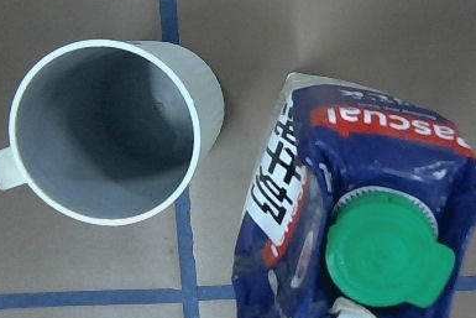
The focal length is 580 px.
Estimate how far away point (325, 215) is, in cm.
16.2
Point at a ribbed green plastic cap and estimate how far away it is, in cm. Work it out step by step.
Location: (383, 255)
Opposite edges: (327, 249), (450, 249)
Span in the image = 450 - 327 = 123 px
Real span ≈ 3.4 cm
Distance = focal length * real span / span in the image = 580 * 3.4 / 123 = 16.0 cm
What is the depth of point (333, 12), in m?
0.33
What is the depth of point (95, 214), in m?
0.26
